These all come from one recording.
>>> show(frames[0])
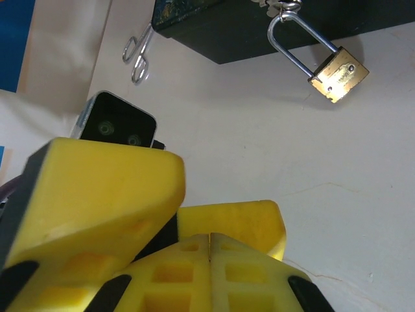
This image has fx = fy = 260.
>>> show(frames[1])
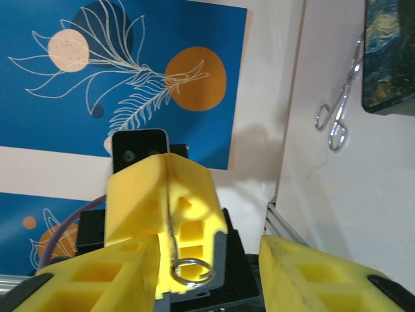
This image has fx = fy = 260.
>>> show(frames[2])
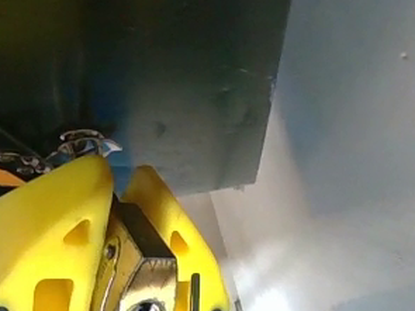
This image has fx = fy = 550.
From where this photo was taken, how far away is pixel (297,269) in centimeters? ~33.4 cm
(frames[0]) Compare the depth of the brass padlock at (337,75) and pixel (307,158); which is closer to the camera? the brass padlock at (337,75)
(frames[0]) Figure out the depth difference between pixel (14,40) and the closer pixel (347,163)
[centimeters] ~34.2 cm
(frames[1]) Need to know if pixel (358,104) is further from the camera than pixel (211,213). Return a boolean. true
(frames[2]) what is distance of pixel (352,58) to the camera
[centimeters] ~17.8 cm
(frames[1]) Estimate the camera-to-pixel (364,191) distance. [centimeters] ~33.0 cm
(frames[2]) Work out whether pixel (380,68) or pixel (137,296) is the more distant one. pixel (380,68)
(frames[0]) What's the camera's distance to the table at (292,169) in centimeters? ~20.8 cm
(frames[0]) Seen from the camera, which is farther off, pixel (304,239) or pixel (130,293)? pixel (304,239)
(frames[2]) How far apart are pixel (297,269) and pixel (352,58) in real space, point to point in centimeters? ~18.5 cm
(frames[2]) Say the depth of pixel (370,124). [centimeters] ~17.9 cm
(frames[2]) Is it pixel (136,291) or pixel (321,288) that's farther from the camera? pixel (321,288)
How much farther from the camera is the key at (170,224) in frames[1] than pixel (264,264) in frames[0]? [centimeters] 2.9 cm
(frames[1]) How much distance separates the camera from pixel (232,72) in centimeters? ~66.0 cm
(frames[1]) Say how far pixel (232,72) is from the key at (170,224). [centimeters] ~61.5 cm
